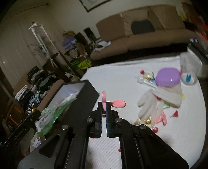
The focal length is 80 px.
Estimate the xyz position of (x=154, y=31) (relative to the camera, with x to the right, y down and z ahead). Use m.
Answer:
(0.820, -0.844, 0.881)

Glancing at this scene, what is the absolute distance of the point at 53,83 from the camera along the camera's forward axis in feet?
3.327

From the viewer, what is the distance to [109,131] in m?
0.068

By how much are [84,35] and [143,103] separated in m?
2.079

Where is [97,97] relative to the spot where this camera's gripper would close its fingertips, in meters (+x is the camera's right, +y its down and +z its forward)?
(-0.028, 0.041, 0.309)

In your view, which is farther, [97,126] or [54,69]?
[54,69]

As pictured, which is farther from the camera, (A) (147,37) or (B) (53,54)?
(B) (53,54)

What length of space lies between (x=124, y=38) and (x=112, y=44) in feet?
0.924

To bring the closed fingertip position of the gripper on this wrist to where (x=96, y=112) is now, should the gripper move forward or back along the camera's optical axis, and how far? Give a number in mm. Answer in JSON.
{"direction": "back", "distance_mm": 32}

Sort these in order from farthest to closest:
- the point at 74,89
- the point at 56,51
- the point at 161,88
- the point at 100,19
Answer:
the point at 56,51
the point at 100,19
the point at 74,89
the point at 161,88

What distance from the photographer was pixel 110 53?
3.497ft

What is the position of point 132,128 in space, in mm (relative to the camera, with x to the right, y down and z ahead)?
(29, 45, 68)

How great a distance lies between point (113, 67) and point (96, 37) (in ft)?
5.021

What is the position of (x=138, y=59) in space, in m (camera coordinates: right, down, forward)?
(0.251, -0.166, 0.511)

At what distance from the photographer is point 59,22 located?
1.585 metres

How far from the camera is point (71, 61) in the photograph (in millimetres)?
1891

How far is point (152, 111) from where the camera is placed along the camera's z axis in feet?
0.795

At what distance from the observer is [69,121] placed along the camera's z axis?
0.871 ft

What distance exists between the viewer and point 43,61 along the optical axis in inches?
50.74

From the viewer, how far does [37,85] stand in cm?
88.4

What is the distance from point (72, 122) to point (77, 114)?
0.042 meters

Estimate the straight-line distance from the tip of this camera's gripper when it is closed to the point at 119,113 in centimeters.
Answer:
21.2

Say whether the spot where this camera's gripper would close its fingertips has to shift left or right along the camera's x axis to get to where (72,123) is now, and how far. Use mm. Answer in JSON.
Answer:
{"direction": "left", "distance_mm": 123}

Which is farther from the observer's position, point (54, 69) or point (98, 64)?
point (98, 64)

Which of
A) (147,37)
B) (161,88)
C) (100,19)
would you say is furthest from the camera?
(100,19)

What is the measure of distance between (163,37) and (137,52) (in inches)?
17.22

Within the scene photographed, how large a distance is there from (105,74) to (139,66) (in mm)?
242
